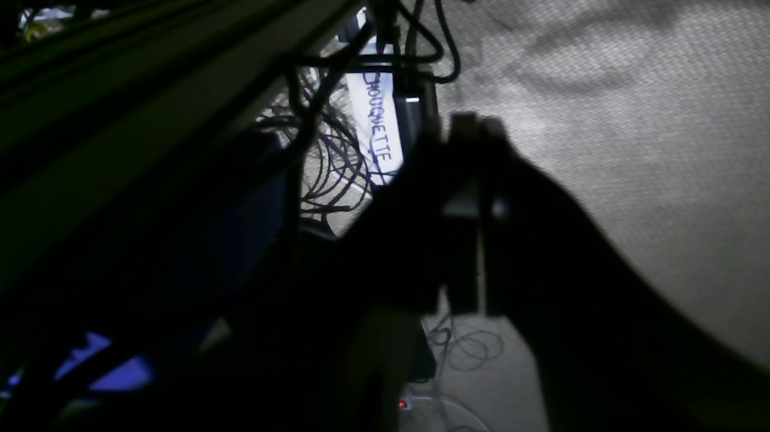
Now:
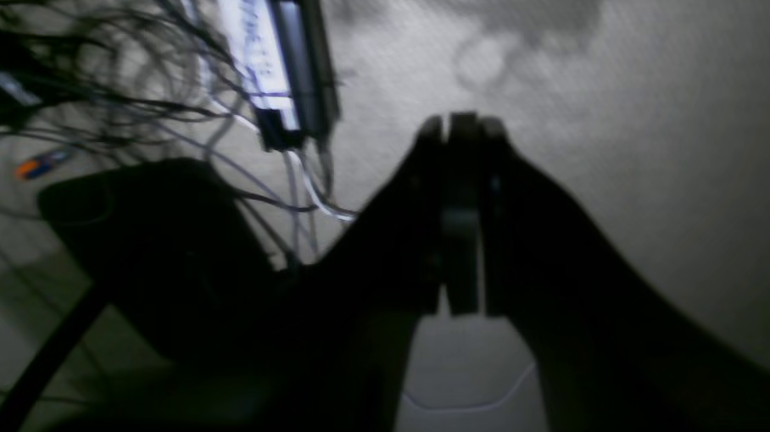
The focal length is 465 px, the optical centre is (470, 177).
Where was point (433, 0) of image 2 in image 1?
[541, 84]
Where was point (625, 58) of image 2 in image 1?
[730, 133]
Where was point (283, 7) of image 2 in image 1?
[406, 101]
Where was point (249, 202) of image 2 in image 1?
hidden
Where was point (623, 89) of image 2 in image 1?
[727, 161]
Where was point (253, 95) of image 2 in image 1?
[374, 174]
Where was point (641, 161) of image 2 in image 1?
[741, 228]
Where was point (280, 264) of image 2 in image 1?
hidden
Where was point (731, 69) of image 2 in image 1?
out of view
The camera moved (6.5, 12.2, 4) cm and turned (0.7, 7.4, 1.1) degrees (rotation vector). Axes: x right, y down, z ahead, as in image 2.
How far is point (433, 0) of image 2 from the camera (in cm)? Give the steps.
In image 1: (541, 84)
Lens distortion: small
Without the rotation = (541, 84) rotated by (-0.7, -7.4, -1.1) degrees = (479, 90)
Parallax in y = 90 - 0 = 90 px
Pixels from centre = 90 - 177 = -87 px
Depth = (focal length · move down - pixels from centre · move ahead) / parallax = (465 · 12.2 - (-87) · 4) / 90 = (5673 - (-348)) / 90 = 6021 / 90 = 66.9 cm
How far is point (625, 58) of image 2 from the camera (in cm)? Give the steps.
In image 1: (730, 133)
Lens distortion: small
Without the rotation = (730, 133) rotated by (-0.7, -7.4, -1.1) degrees = (655, 137)
Parallax in y = 137 - 58 = 79 px
Pixels from centre = 137 - 177 = -40 px
Depth = (focal length · move down - pixels from centre · move ahead) / parallax = (465 · 12.2 - (-40) · 4) / 79 = (5673 - (-160)) / 79 = 5833 / 79 = 73.8 cm
